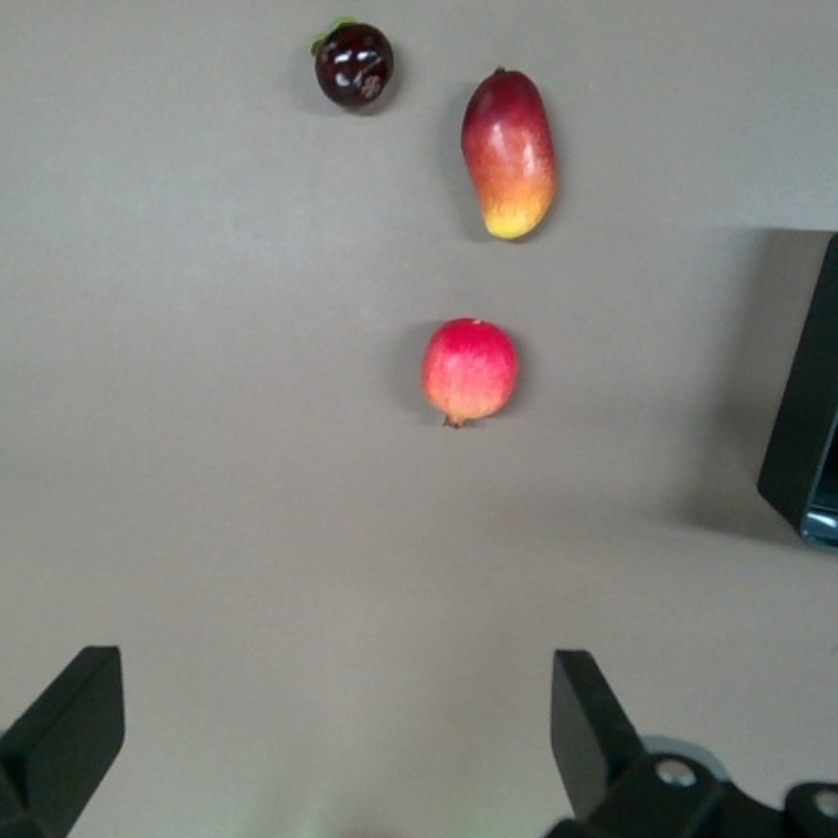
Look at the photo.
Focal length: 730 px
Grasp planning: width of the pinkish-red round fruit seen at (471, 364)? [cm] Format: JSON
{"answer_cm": 7.2}

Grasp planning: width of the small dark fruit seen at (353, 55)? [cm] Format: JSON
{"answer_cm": 6.0}

